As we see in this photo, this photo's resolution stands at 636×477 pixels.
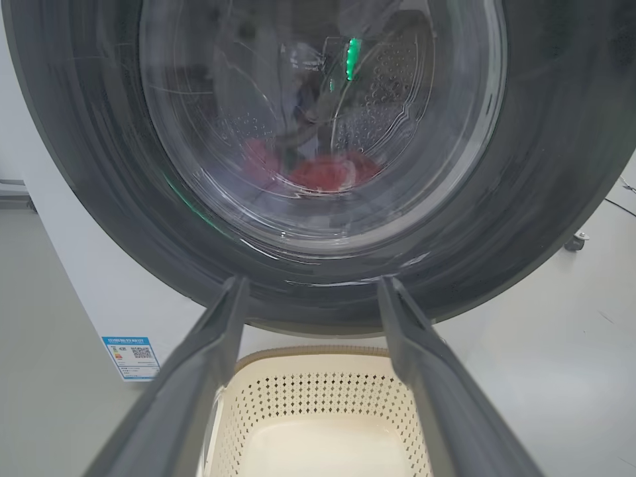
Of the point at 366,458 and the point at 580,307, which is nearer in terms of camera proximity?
the point at 366,458

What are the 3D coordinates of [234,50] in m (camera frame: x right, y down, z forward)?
(-0.078, -0.175, 0.297)

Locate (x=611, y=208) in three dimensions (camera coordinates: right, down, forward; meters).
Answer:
(1.068, -0.109, 1.145)

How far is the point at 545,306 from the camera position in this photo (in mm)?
729

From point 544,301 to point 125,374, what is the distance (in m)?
0.853

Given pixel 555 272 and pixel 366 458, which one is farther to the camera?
pixel 555 272

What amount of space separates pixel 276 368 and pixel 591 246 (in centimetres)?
101.8

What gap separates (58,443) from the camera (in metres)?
0.431

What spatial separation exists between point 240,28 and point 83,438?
0.553 meters

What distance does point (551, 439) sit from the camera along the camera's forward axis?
474 millimetres

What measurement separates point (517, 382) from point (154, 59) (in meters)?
0.688

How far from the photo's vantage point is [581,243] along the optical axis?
89.8 centimetres

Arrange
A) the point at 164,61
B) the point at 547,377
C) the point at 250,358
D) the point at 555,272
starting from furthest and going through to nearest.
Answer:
the point at 555,272 → the point at 547,377 → the point at 250,358 → the point at 164,61

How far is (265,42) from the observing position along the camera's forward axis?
29.9cm

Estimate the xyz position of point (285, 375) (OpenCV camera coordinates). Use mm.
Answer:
(-42, 182, 431)

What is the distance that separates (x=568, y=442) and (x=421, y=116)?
0.525 m

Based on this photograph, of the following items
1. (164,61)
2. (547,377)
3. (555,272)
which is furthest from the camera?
(555,272)

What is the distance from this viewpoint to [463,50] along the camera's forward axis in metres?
0.269

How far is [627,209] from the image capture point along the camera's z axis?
116.4cm

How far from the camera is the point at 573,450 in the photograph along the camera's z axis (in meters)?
0.462

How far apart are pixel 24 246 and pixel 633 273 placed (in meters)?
1.580

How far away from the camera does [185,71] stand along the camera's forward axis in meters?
0.288
